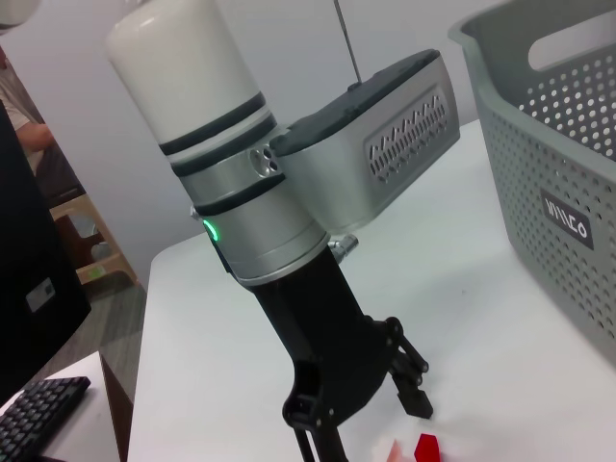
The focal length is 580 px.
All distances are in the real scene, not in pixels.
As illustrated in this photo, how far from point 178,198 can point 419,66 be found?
0.58m

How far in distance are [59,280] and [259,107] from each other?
0.71m

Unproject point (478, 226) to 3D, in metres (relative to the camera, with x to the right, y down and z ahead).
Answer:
(0.158, -0.007, 0.559)

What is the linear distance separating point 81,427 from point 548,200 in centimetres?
74.8

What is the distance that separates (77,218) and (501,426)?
2.41 metres

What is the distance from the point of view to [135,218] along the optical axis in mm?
817

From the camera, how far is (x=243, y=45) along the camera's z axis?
73.4cm

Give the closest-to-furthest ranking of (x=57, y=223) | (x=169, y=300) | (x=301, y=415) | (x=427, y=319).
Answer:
(x=301, y=415) < (x=427, y=319) < (x=169, y=300) < (x=57, y=223)

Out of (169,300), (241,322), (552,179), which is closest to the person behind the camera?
(552,179)

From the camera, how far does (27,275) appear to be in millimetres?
820

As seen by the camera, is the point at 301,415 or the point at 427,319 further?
the point at 427,319

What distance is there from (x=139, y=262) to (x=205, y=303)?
0.890ft

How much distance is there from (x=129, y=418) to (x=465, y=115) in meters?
0.68

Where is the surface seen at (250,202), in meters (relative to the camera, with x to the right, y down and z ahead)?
(-0.030, -0.015, 0.277)

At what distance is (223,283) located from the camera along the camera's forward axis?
2.101ft

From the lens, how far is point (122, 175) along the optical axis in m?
0.79

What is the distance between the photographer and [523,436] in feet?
1.16

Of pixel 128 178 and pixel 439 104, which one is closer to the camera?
pixel 439 104

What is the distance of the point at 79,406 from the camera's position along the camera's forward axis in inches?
35.24

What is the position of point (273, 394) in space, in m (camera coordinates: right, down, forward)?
(-0.032, 0.126, 0.461)

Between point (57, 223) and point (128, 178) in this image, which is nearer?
point (128, 178)

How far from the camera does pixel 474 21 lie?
45.0 cm

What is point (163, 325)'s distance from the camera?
1.998ft
